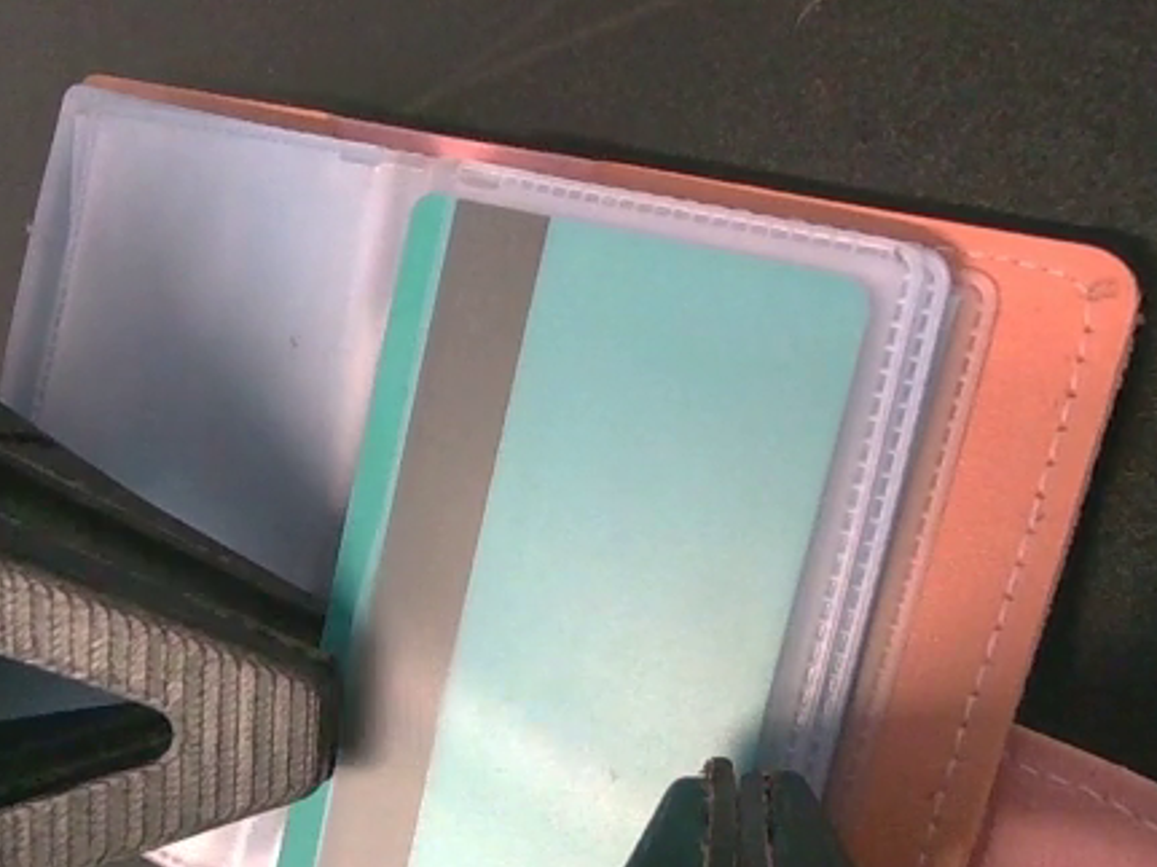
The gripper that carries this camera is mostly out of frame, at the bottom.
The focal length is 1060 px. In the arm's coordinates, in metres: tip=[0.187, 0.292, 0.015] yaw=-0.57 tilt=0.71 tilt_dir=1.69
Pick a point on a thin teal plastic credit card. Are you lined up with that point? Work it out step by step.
Thin teal plastic credit card: at (608, 412)
Where the gripper would land if it went straight down: (786, 809)
Error right in the picture ≈ -0.015 m
Error up in the picture ≈ 0.039 m
Picture right, in the arm's axes = (cos(yaw), sin(yaw)) = (cos(-0.57), sin(-0.57)) = (0.842, -0.540)
Picture up, in the arm's axes = (-sin(yaw), cos(yaw)) = (0.540, 0.842)
Move = error right × picture right + error up × picture up = -0.015 × (0.842, -0.540) + 0.039 × (0.540, 0.842) = (0.008, 0.041) m
Goal = tip + move = (0.187, 0.292) + (0.008, 0.041) = (0.195, 0.333) m
Distance to move = √(0.008² + 0.041²) = 0.042 m
Lined up (within 0.02 m)? 0.042 ≥ 0.02, so no
